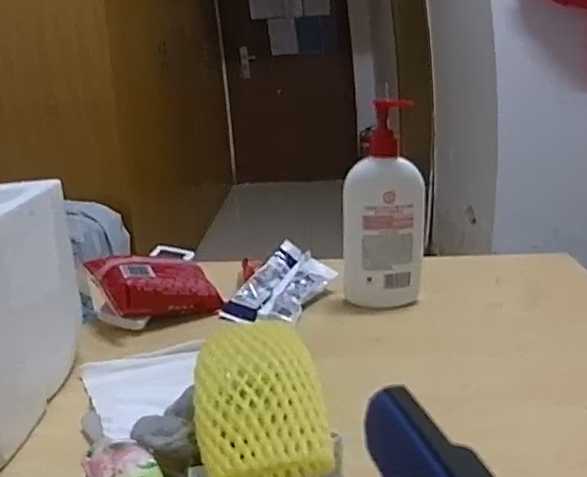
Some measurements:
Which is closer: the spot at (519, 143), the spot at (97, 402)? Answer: spot at (97, 402)
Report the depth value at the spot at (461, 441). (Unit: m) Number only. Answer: 0.33
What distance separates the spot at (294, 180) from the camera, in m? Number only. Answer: 4.32
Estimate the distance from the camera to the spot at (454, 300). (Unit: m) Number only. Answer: 0.53
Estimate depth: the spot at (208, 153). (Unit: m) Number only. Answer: 3.25
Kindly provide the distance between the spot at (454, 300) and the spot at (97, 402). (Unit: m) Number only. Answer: 0.36
